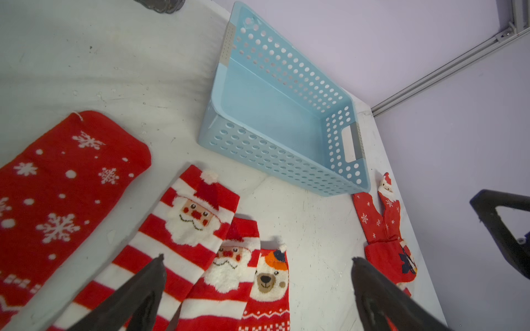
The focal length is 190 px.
### In camera terms, the target is the snowflake sock @ 65,182: what left/right, up/down and forward/back move should the striped sock @ 214,304 make to get there?
A) 12 cm to the right, 12 cm up and 3 cm back
B) 12 cm to the left, 12 cm up and 3 cm back
C) 12 cm to the right, 12 cm down and 3 cm back
D) 12 cm to the left, 12 cm down and 3 cm back
B)

### In a straight line, is the blue basket @ 280,120 more than 15 cm from where the gripper's fingertips are?
A) No
B) Yes
B)

